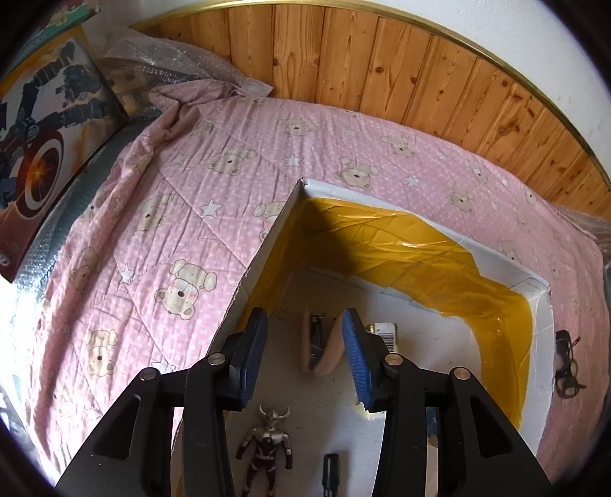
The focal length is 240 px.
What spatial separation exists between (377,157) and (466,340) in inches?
11.22

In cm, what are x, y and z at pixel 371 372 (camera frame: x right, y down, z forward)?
(2.4, 4.2, 7.3)

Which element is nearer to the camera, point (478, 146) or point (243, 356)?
point (243, 356)

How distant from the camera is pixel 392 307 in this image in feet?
0.731

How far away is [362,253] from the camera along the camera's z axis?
0.177 metres

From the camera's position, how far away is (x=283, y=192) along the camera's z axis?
0.284 metres

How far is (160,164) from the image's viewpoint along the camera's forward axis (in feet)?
0.968

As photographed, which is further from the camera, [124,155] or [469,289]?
[124,155]

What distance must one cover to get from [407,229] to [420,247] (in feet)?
0.061

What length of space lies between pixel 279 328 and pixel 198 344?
80 mm

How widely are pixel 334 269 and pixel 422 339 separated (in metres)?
0.120

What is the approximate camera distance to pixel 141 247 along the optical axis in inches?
9.27

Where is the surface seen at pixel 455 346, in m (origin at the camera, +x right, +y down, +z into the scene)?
(0.168, 0.102, 0.204)

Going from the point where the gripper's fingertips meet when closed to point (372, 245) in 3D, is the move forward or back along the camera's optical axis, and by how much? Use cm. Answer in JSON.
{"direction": "forward", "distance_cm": 3.3}

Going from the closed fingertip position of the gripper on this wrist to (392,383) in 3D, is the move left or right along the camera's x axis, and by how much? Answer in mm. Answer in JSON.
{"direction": "right", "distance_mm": 32}

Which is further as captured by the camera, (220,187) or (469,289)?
(220,187)

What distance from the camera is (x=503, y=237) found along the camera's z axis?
281mm

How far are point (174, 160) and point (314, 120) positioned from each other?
0.788ft

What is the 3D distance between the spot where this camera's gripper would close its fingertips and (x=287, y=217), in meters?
0.056

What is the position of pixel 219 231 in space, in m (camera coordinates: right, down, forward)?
(-0.092, -0.025, 0.252)

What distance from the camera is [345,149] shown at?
1.093 feet

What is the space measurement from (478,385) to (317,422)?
16.0 centimetres

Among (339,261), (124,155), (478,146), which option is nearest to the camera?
(339,261)

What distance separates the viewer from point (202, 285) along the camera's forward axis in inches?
8.76

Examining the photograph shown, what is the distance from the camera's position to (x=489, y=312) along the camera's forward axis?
0.577ft

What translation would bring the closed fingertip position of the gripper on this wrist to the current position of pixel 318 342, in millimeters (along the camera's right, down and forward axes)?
(14, 42, 63)

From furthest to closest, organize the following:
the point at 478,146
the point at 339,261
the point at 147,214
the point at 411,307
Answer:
the point at 478,146 > the point at 147,214 > the point at 411,307 > the point at 339,261
